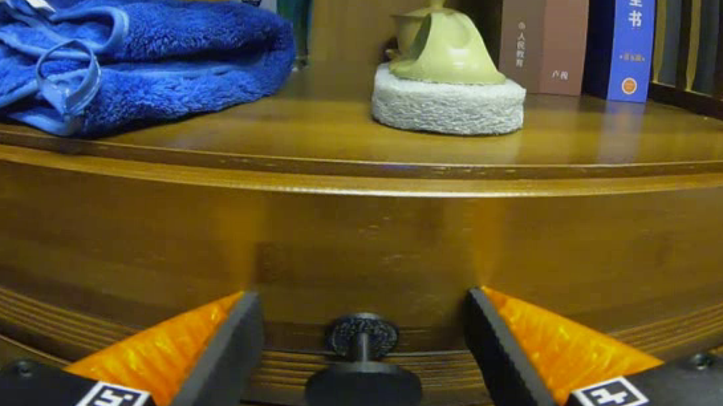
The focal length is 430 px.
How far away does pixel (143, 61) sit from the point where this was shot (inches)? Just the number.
6.6

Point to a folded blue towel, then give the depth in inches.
(113, 52), 5.9 in

